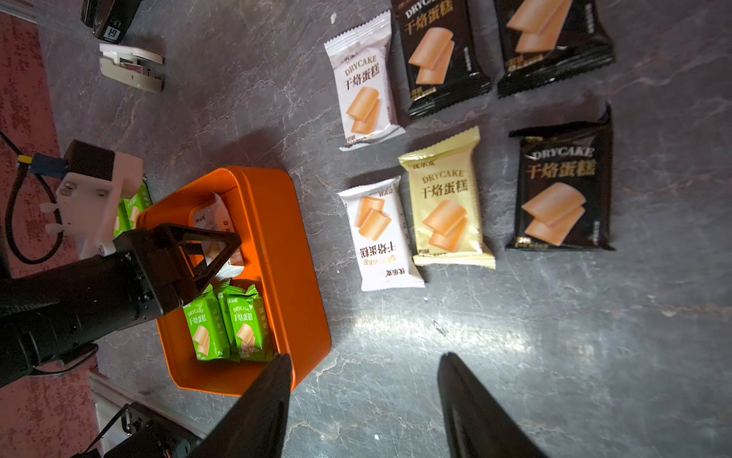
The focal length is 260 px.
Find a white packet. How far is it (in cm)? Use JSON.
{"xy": [387, 268], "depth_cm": 20.3}
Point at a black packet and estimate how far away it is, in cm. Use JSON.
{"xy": [420, 15], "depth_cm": 17.0}
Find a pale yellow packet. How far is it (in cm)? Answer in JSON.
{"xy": [446, 208], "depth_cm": 17.7}
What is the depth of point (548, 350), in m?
0.172
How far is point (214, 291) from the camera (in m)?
0.307
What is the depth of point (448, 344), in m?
0.203
